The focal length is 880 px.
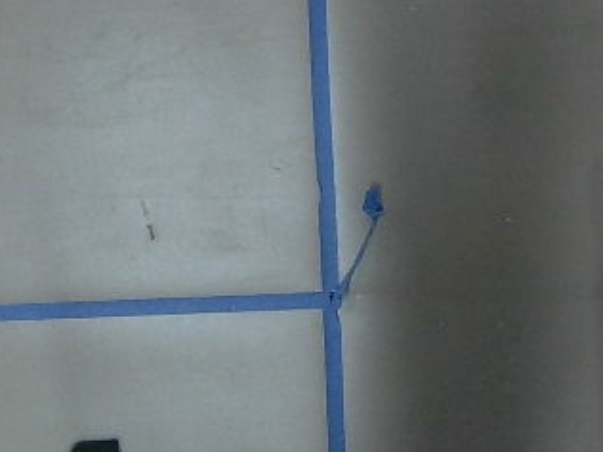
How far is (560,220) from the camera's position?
0.495 meters

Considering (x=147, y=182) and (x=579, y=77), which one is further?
(x=147, y=182)

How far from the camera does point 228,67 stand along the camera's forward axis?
1.597 ft

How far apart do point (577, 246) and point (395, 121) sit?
0.125 m

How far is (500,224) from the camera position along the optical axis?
498 millimetres

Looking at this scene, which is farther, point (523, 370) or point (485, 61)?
point (523, 370)

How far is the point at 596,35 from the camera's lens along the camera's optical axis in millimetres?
469

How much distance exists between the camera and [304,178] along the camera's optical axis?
19.65 inches

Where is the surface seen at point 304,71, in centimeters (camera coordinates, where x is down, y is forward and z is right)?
(-8.6, 48.5, 0.2)

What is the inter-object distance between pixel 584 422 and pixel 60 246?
321mm

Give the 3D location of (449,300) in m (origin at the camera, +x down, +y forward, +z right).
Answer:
(0.042, 0.511, 0.085)

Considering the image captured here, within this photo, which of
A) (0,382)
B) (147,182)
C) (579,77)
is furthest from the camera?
(0,382)

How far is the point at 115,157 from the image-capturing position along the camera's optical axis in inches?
19.82

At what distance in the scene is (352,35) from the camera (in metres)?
0.478

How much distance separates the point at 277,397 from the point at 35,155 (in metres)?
0.198

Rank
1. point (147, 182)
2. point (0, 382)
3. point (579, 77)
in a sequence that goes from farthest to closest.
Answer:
point (0, 382) > point (147, 182) > point (579, 77)

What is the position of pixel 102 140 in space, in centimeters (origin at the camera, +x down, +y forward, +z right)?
(-4.9, 50.2, -11.2)

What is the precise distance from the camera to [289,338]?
0.523m

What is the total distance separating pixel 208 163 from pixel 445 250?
0.469 ft

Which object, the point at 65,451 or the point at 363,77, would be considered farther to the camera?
the point at 65,451

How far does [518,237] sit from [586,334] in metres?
0.070

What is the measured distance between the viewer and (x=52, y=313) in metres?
0.529

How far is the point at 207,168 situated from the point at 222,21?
8.3cm
